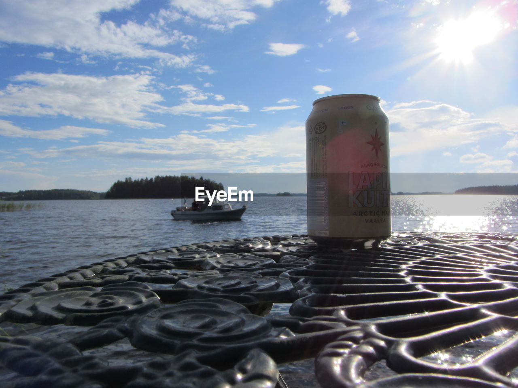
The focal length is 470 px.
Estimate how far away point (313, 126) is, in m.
0.37
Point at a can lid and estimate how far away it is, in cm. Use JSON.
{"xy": [346, 96], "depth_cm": 35.9}
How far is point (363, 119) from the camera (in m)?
0.36
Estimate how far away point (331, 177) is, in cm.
35.9
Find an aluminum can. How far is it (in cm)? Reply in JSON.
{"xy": [348, 171], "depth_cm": 35.4}
